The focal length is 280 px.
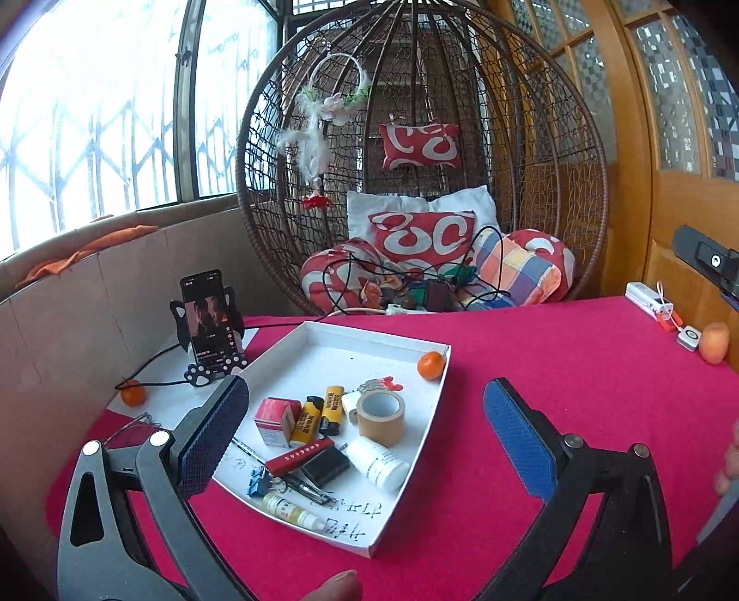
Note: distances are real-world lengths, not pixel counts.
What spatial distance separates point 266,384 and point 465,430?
292 millimetres

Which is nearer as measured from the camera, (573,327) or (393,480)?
(393,480)

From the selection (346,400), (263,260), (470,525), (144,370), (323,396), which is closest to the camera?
(470,525)

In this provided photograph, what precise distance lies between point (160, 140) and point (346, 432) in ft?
3.345

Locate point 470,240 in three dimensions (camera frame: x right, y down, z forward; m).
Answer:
(0.386, -0.227, 0.976)

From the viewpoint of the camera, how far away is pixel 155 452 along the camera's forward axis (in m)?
0.058

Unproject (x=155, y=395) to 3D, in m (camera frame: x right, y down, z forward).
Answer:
(-0.355, 0.156, 0.367)

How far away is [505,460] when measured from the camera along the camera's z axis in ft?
0.840

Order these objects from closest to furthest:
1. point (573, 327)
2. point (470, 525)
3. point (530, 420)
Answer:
point (530, 420), point (470, 525), point (573, 327)

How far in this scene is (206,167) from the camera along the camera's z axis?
3.233 ft

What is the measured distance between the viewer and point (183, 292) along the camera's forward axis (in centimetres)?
41.2

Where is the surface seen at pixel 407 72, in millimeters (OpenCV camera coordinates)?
(166, -915, 849)

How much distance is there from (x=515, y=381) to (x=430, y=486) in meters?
0.218

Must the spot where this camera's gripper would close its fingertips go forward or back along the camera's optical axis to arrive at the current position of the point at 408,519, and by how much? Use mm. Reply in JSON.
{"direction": "forward", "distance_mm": 80}

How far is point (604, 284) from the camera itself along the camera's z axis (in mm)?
685

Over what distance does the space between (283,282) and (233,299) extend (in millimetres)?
174

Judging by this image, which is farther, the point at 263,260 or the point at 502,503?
the point at 263,260

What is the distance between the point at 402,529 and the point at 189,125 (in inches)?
42.23

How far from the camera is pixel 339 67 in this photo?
73.7 cm

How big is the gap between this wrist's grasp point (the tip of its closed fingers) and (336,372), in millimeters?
317

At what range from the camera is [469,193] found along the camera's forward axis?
1.039 metres

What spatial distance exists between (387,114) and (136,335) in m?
1.156

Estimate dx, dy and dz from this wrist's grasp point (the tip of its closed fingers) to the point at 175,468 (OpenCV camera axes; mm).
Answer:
(-54, 12, -73)

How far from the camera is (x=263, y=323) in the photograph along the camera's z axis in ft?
1.947

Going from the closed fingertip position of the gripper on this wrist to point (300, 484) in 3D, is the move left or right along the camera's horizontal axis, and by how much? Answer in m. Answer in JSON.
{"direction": "left", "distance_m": 0.066}

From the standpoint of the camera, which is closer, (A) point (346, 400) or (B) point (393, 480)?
(B) point (393, 480)

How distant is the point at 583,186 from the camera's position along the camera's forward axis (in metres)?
0.616
